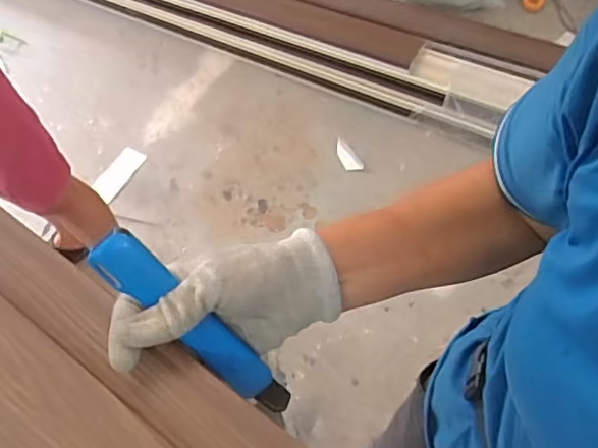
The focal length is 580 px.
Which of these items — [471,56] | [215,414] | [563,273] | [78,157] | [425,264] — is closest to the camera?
[563,273]

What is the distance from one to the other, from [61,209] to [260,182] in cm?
68.2

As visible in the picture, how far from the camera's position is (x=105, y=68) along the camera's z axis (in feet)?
6.463

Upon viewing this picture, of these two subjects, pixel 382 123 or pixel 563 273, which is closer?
pixel 563 273

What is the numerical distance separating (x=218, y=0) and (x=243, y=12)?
0.106 meters

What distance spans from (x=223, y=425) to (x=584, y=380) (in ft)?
0.618

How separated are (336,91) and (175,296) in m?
1.547

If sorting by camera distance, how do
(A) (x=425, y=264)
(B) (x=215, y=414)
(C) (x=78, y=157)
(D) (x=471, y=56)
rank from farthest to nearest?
(C) (x=78, y=157), (D) (x=471, y=56), (A) (x=425, y=264), (B) (x=215, y=414)

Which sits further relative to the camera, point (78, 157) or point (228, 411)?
point (78, 157)

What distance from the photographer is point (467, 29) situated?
1.828 m

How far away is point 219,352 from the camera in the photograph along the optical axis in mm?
365

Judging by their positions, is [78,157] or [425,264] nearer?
[425,264]

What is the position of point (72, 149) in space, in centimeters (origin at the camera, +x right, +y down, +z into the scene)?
(-75.9, -25.1, 193.2)

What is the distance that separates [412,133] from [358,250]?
1448 millimetres

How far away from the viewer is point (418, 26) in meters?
1.797

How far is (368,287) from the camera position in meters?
0.391

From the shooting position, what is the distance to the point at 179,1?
188.2 cm

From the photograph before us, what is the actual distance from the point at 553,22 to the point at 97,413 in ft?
6.577

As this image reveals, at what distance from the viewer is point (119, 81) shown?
6.509ft

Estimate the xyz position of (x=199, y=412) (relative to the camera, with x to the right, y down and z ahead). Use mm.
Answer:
(-57, 108, 332)

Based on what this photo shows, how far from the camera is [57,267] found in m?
0.389

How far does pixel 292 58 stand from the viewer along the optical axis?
1.775 m

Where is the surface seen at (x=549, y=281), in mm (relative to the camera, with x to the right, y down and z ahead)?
(125, 29, 294)
